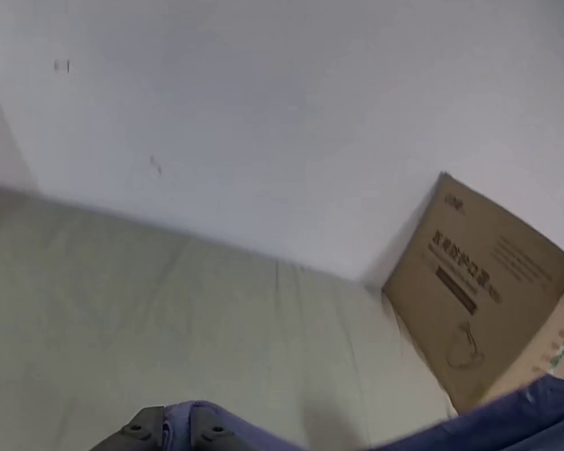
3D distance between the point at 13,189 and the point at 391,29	1254 mm
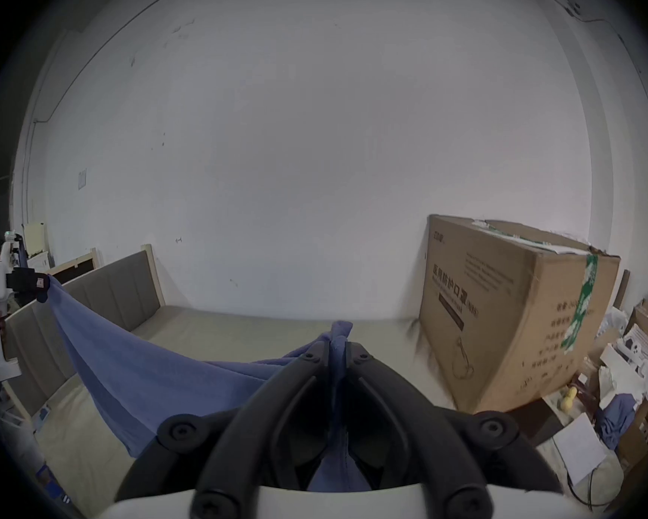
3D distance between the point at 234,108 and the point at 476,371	1344 mm
